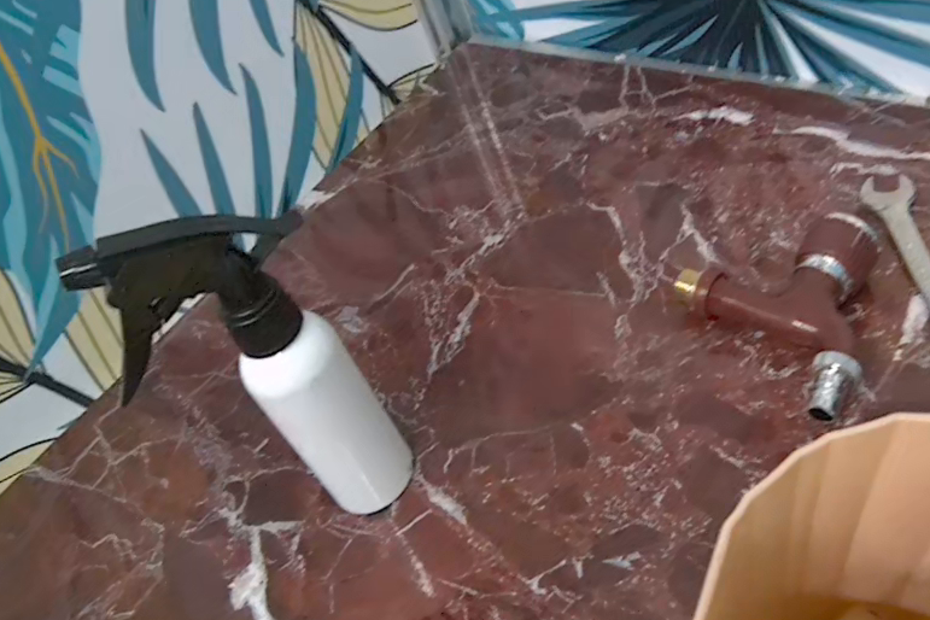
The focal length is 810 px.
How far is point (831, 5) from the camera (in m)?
0.548
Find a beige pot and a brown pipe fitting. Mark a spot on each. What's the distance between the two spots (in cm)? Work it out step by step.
Beige pot: pixel (848, 530), depth ≈ 28.8 cm
Brown pipe fitting: pixel (800, 313), depth ≈ 42.0 cm
Gap across the image ≈ 8.8 cm
Depth gap = 42.0 - 28.8 = 13.2 cm
Straight-line distance = sqrt(gap across the image^2 + depth gap^2) = sqrt(8.8^2 + 13.2^2) = 15.9 cm
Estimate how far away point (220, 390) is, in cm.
54.5
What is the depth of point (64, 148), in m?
0.570
